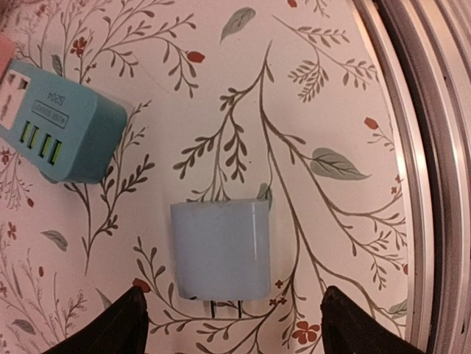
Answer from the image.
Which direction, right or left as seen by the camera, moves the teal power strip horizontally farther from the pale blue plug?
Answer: left
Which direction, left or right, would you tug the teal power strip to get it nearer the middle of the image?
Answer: right
